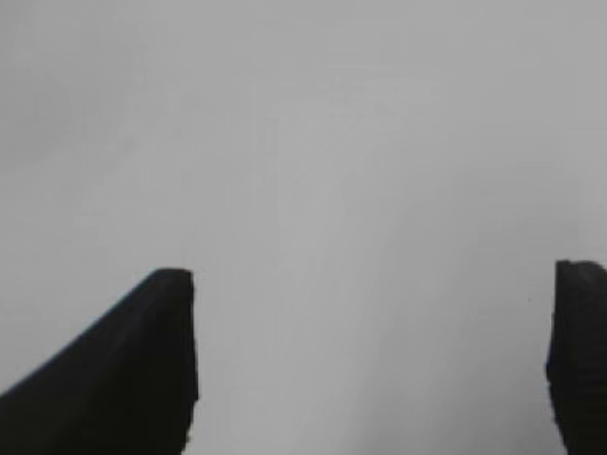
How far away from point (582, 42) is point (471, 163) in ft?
0.386

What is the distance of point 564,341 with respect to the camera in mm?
111

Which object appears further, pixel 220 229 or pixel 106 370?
pixel 220 229

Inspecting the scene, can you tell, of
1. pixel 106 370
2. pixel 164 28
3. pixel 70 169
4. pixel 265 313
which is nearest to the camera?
pixel 106 370

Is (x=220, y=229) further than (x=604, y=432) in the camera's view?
Yes

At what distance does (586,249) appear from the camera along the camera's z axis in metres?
0.382

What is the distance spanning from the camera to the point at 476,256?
1.270ft

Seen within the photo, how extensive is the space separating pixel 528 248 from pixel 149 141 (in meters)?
0.221

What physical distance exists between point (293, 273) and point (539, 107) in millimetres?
174

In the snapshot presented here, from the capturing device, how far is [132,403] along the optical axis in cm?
9.7

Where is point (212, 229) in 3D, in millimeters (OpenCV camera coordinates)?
(-48, 1, 412)

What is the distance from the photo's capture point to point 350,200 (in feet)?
1.352

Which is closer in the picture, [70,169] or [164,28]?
[70,169]

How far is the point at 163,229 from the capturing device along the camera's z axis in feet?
1.360

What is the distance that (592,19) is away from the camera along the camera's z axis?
0.460 m

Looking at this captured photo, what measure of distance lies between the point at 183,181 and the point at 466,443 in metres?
0.204

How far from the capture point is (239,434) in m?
0.357

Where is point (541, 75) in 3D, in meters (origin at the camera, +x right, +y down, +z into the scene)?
(0.143, -0.092, 0.442)

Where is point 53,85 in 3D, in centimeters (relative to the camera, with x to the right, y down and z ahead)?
(-15.0, -8.6, 47.4)

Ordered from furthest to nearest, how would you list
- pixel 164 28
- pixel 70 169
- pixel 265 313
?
pixel 164 28 → pixel 70 169 → pixel 265 313

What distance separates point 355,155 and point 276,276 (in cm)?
8.4

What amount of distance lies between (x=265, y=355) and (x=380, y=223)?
0.090 meters

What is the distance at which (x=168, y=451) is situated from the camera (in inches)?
4.39
